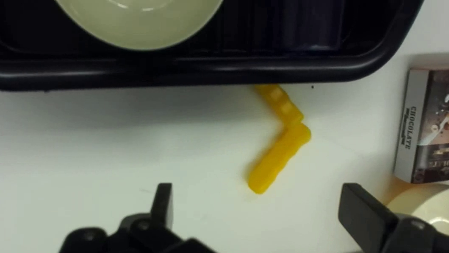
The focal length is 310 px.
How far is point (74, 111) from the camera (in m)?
0.177
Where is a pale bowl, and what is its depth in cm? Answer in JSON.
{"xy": [142, 25], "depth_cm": 15.1}
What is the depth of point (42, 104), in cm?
17.3
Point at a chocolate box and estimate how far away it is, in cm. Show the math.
Position in the image: (439, 127)
Endpoints: (428, 67), (428, 182)
Apparent size = 182 - 67 = 115 px
Real size ~ 7.5 cm
Depth = focal length * real size / apparent size = 310 * 7.5 / 115 = 20.2 cm
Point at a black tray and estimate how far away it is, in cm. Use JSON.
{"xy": [151, 76], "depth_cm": 15.1}
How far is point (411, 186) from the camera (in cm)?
22.9
